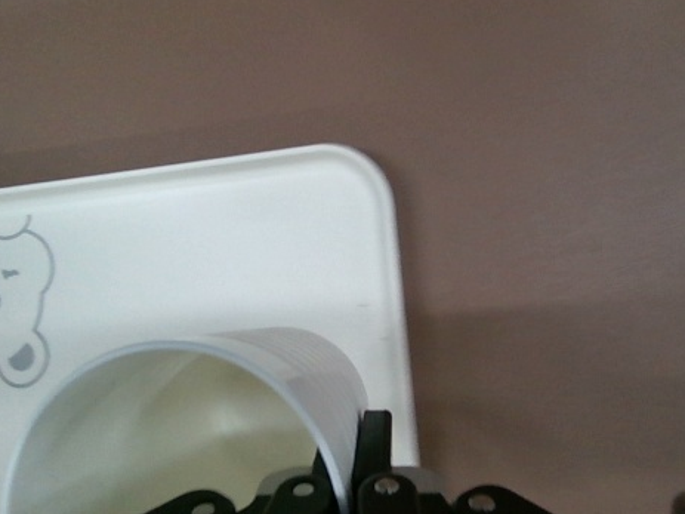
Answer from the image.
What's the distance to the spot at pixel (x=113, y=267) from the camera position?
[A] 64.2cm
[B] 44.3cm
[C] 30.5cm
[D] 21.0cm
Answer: C
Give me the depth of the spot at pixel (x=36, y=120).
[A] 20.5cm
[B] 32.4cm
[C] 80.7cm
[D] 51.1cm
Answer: B
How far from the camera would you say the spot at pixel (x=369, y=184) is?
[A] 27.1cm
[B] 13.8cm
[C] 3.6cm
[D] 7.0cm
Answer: A
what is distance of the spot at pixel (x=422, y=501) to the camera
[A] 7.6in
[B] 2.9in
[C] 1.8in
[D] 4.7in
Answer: D
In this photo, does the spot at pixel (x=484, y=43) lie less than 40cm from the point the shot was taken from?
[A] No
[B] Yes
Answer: B
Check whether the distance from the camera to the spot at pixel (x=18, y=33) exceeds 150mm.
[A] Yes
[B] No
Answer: A
